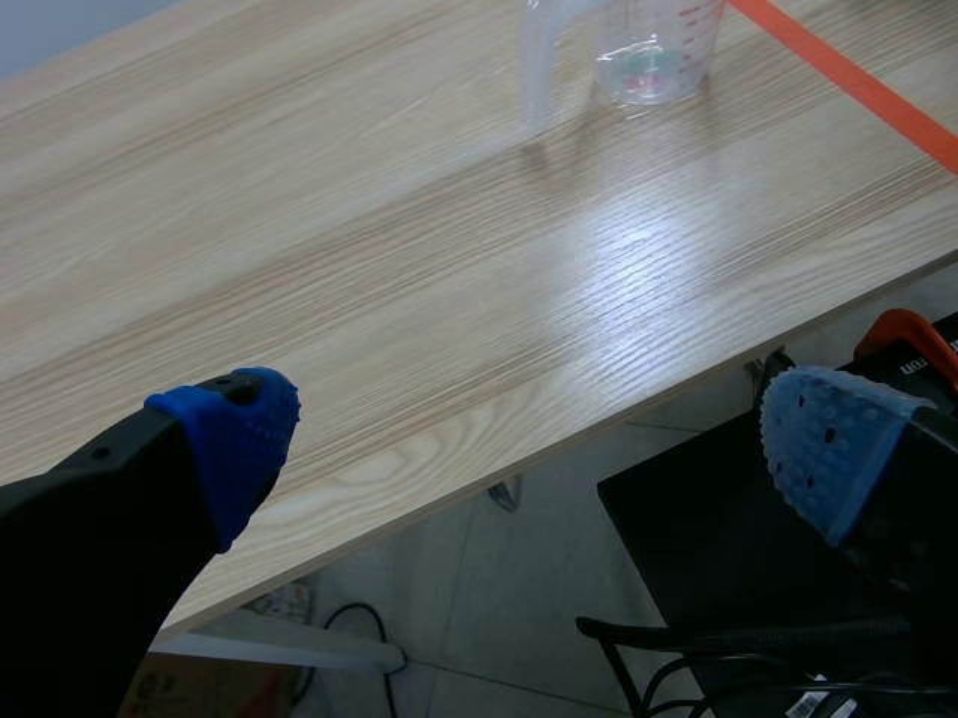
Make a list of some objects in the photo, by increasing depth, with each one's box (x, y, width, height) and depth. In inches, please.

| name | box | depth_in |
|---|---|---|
| orange tape strip | [729, 0, 229, 174] | 13.2 |
| clear plastic measuring cup | [522, 0, 204, 133] | 13.7 |
| cardboard box | [118, 654, 181, 64] | 25.9 |

